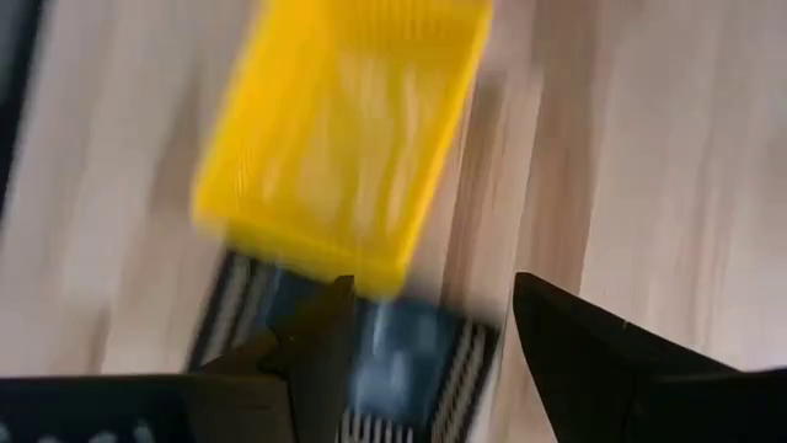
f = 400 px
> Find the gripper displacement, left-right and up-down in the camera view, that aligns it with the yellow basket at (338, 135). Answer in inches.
left by 2.0 and up by 0.6
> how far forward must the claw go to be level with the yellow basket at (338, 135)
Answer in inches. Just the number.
6.9
